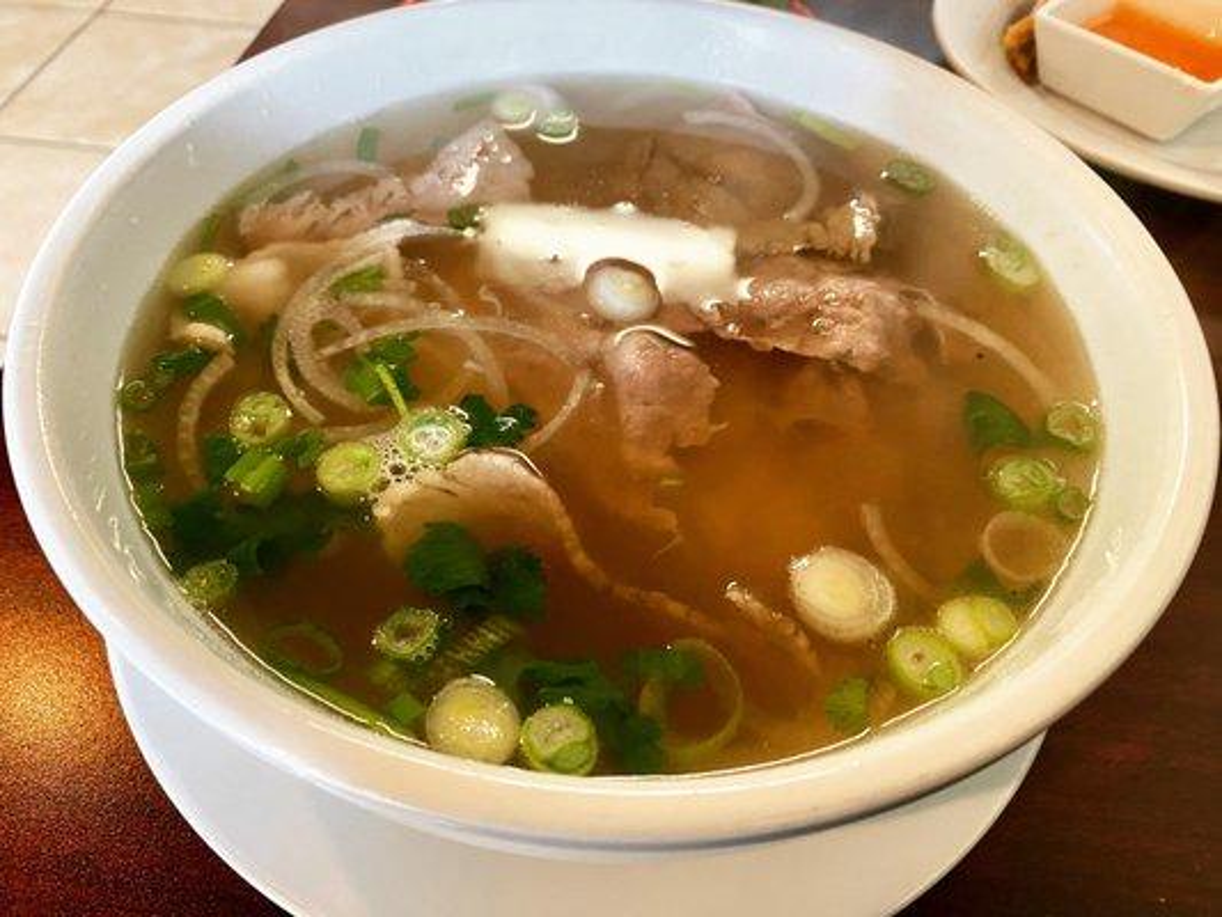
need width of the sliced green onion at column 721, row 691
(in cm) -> Probably around 1.6 cm.
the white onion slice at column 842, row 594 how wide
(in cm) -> Just about 1.9 cm.
